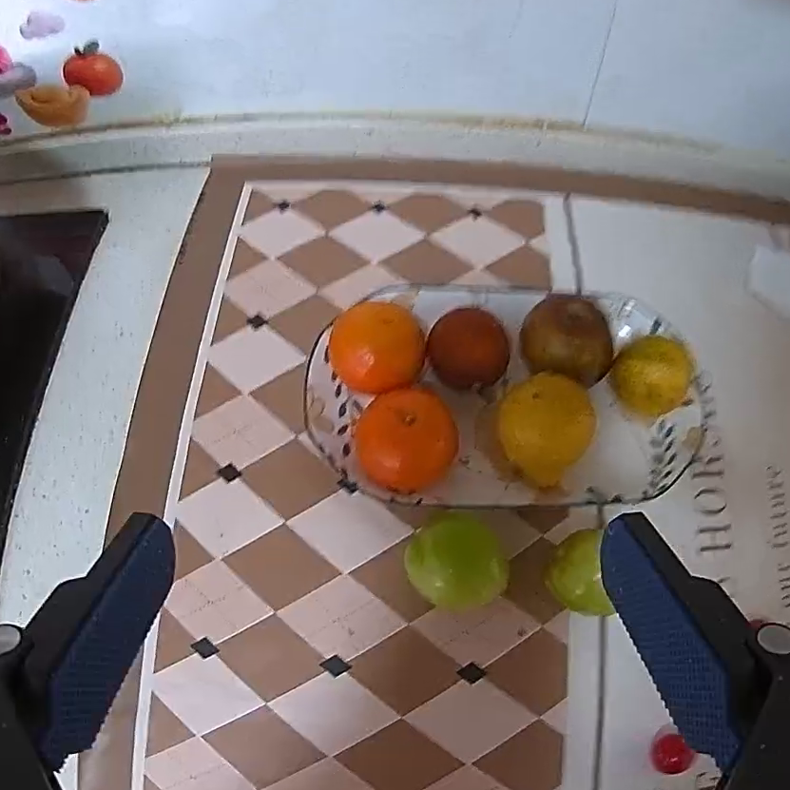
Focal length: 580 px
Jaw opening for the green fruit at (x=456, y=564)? Approx. 5.3 cm.
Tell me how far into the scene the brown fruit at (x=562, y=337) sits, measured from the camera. Approx. 35.3 cm.
